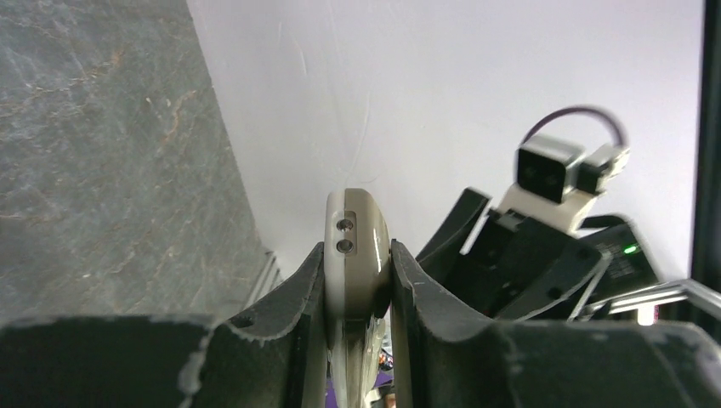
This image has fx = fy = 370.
the spot at (312, 189) vs the spot at (211, 276) nearer: spot at (211, 276)
farther from camera (the spot at (184, 168) vs the spot at (244, 117)): spot at (244, 117)
the spot at (97, 59) depth value (mm): 359
larger camera distance the spot at (286, 223) or the spot at (57, 117): spot at (286, 223)
range the spot at (97, 59) to the spot at (184, 168) (mm): 164
